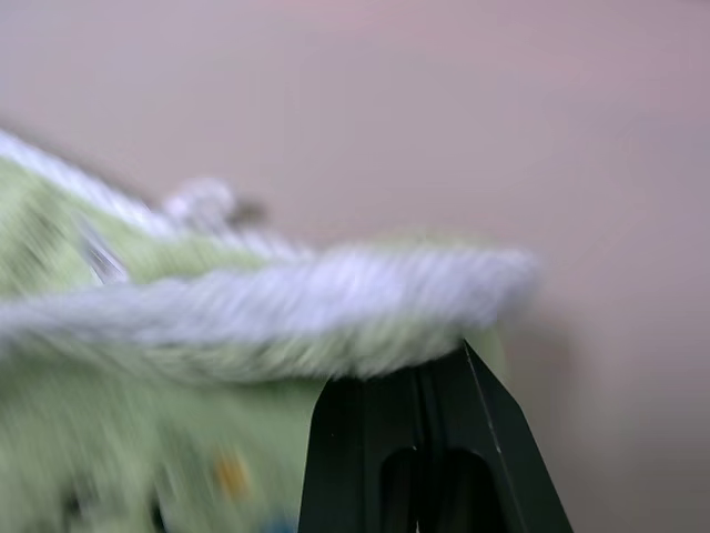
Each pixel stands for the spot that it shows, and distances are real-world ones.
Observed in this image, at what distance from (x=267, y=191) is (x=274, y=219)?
0.049 ft

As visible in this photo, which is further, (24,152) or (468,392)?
(24,152)

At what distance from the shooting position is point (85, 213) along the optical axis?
14.2cm

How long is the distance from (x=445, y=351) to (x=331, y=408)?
1.9 cm

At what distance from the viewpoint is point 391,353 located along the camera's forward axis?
0.217 ft

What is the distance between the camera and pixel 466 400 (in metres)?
0.065

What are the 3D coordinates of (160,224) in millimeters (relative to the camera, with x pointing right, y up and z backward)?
(-57, 13, -132)

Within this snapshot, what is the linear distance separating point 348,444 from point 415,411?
0.036 feet

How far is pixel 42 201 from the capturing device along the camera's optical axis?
14.6 cm

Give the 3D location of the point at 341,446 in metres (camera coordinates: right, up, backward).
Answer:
(-0.001, -0.025, -0.061)

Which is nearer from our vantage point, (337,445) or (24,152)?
(337,445)

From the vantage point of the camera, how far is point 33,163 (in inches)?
6.49

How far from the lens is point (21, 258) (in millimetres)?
133

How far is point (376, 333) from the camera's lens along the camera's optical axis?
0.066m

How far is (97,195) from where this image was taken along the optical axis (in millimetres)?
147

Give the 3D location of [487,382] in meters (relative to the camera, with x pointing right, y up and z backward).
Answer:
(0.021, -0.018, -0.067)

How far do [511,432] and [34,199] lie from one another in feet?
0.531

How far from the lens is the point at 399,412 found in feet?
0.209
